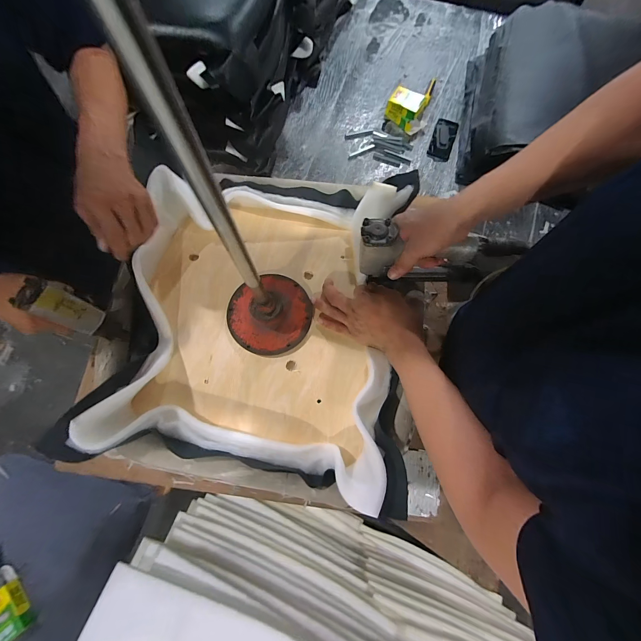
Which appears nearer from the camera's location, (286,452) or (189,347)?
(286,452)

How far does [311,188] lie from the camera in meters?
0.552

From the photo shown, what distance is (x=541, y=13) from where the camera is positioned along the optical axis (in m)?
0.943

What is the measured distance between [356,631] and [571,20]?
177.1cm

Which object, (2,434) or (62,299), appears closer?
(62,299)

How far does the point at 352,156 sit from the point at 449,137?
1.179 ft

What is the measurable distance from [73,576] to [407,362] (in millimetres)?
1037

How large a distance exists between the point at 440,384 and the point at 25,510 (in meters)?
1.100

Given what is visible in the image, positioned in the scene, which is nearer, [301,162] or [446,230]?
[446,230]

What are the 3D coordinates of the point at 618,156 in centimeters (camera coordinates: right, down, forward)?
(29.7, -16.4, 29.0)

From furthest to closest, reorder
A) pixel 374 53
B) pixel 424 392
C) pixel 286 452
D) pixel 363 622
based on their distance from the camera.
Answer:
1. pixel 374 53
2. pixel 363 622
3. pixel 286 452
4. pixel 424 392

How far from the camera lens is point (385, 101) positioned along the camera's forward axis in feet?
3.538

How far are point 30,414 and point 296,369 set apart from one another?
1.921 meters

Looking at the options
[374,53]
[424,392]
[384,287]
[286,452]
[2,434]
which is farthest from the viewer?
[2,434]

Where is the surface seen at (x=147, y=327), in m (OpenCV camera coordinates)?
(-0.294, 0.012, 0.493)

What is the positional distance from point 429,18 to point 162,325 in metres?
1.584

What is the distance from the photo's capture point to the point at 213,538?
0.713 m

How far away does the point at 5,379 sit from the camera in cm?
150.4

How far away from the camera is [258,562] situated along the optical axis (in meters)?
0.706

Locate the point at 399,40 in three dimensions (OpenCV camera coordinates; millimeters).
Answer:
(318, -1122, 1163)

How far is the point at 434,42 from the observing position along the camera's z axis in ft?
3.754

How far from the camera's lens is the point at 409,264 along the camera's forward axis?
16.63 inches

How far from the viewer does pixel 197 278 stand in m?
0.534
